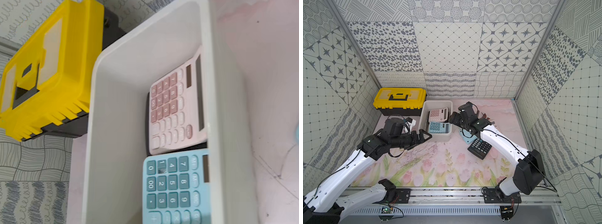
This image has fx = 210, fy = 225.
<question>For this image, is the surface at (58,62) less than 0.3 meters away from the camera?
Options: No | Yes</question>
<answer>No</answer>
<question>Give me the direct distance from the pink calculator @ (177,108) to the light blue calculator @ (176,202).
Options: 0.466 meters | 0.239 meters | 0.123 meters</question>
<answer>0.123 meters</answer>
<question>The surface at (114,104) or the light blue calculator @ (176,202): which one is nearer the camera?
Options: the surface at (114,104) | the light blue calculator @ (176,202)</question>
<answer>the light blue calculator @ (176,202)</answer>
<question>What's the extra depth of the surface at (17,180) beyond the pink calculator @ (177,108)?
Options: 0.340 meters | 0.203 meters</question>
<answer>0.340 meters</answer>
